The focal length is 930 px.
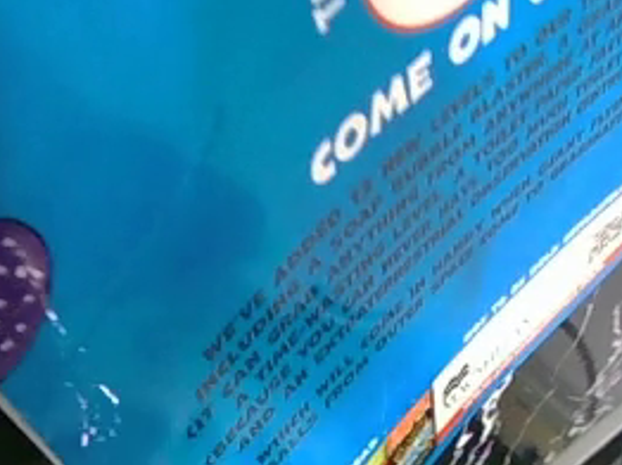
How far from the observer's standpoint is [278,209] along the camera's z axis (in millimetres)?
106

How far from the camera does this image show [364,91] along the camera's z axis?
0.346 feet

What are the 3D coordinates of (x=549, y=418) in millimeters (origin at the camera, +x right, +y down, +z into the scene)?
(98, 77, 371)

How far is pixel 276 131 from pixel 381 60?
15 mm

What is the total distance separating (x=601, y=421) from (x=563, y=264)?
294mm

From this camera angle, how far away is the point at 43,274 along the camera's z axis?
0.285 ft

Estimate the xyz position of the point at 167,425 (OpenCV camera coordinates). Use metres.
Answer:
(-0.018, 0.024, 0.113)

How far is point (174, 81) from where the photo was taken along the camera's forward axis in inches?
3.37

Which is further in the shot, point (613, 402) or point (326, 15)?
point (613, 402)

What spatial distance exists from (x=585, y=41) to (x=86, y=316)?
8.4cm

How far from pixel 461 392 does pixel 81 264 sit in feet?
0.37

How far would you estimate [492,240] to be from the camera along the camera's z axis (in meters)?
0.15

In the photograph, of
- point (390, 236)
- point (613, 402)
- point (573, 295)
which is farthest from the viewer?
point (613, 402)

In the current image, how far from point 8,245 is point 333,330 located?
0.192 feet

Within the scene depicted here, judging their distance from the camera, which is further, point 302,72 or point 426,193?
point 426,193

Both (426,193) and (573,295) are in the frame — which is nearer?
(426,193)

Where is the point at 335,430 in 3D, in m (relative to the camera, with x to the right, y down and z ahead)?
(0.004, 0.033, 0.150)

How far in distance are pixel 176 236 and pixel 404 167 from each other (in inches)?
1.43

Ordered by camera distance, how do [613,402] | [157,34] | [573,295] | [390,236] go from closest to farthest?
[157,34]
[390,236]
[573,295]
[613,402]

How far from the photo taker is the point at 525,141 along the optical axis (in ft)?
0.47

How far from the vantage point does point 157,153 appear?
8.9 centimetres

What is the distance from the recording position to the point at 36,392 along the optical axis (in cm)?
9.4

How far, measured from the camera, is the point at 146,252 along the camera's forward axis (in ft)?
0.31
